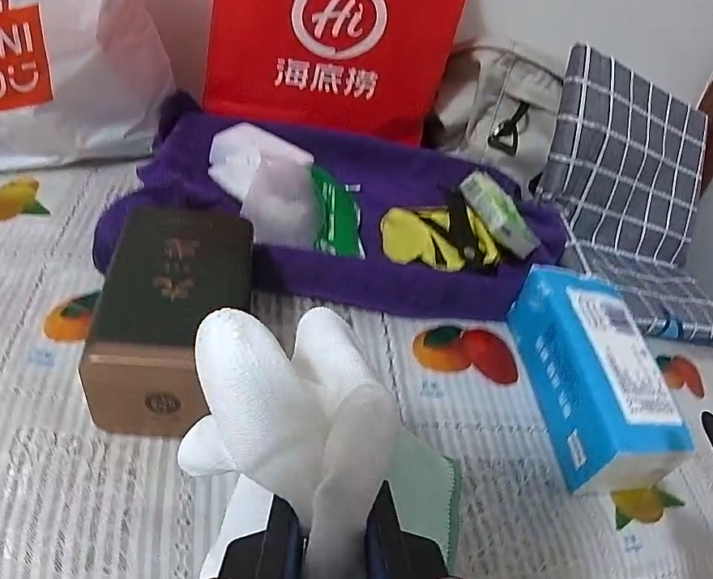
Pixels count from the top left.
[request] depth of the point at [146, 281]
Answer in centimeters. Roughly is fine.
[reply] 24 cm
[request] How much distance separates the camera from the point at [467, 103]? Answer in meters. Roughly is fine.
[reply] 0.52 m
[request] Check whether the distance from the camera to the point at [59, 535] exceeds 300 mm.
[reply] no
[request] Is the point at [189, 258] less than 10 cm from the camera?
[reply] no
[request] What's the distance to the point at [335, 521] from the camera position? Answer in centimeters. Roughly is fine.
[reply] 10 cm
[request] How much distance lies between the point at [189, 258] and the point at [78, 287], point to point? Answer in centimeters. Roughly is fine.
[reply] 11 cm
